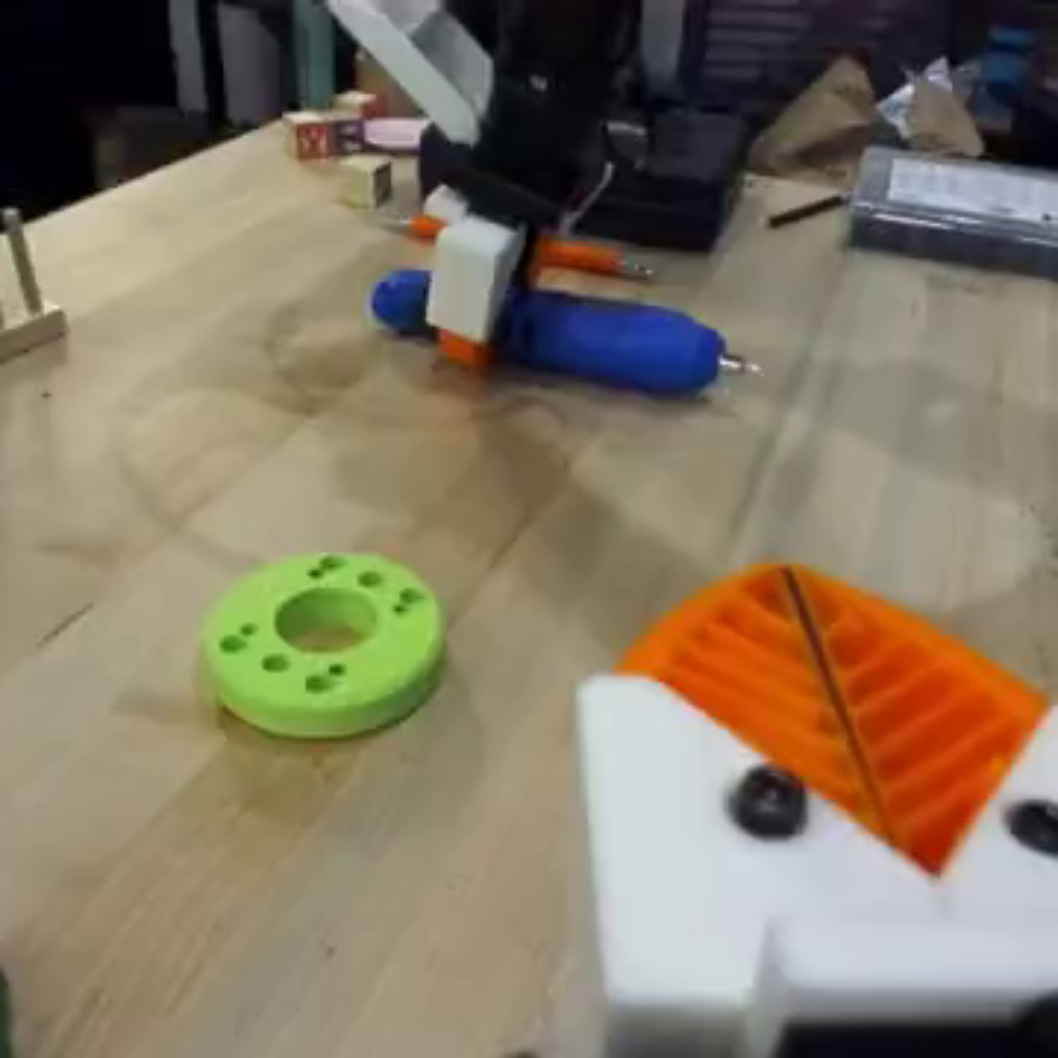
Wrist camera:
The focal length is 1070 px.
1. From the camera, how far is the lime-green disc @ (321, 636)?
41 centimeters
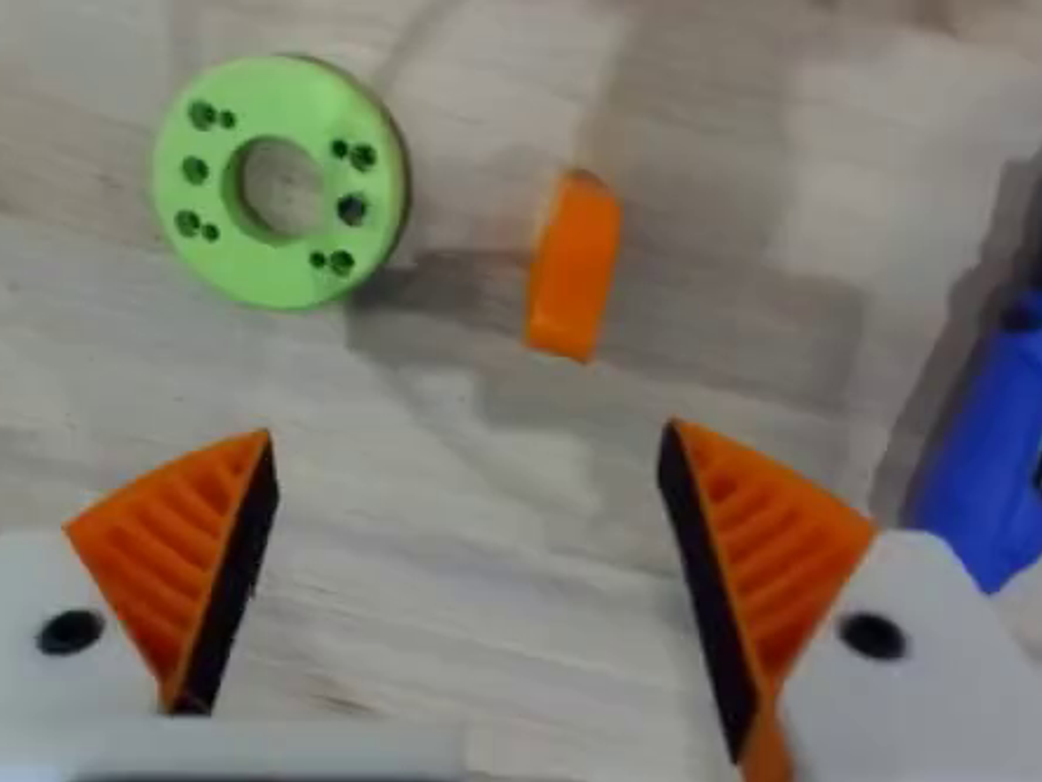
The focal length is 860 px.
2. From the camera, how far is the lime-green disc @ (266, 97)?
29 centimeters
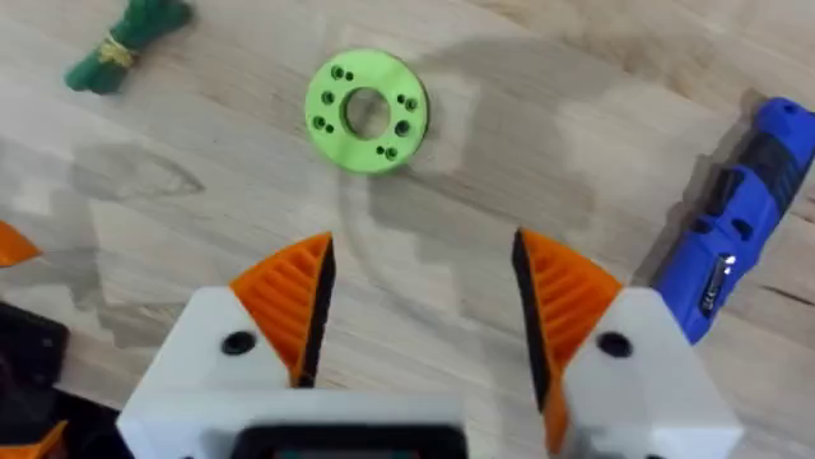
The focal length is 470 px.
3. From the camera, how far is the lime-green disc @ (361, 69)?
33 centimeters
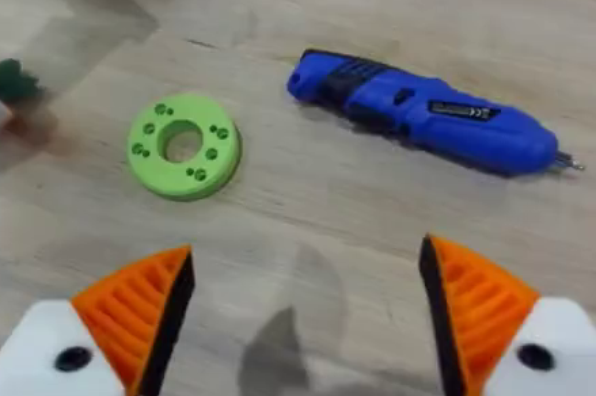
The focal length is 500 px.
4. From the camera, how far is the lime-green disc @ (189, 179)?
39 centimeters
